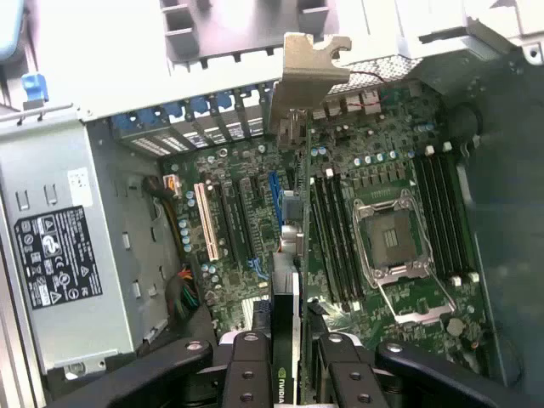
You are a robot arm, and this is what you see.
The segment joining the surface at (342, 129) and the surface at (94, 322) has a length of 31 centimeters.
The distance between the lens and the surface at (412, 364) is 9 centimeters.
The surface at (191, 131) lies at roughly 30 centimeters from the camera.
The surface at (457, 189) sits 38 centimeters from the camera.
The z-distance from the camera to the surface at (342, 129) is 38 centimeters.
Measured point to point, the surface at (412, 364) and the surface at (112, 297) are 21 centimeters apart.
